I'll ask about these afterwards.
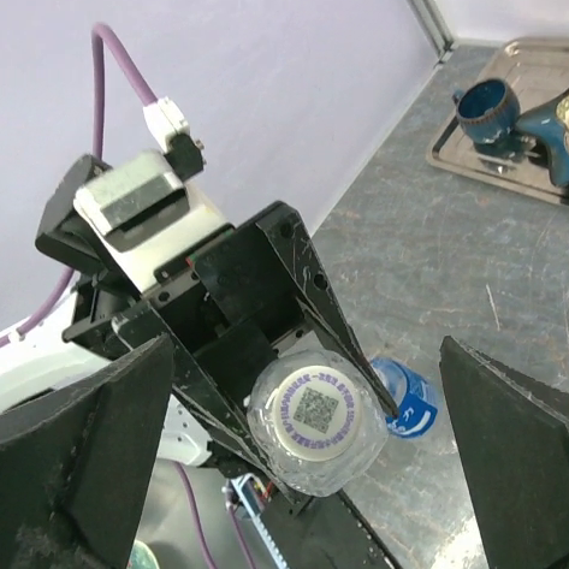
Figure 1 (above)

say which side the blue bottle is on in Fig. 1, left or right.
right
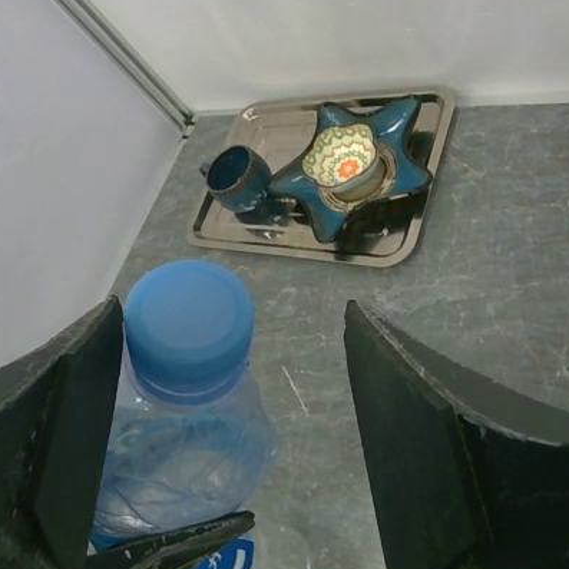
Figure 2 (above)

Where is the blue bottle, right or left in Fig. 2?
left
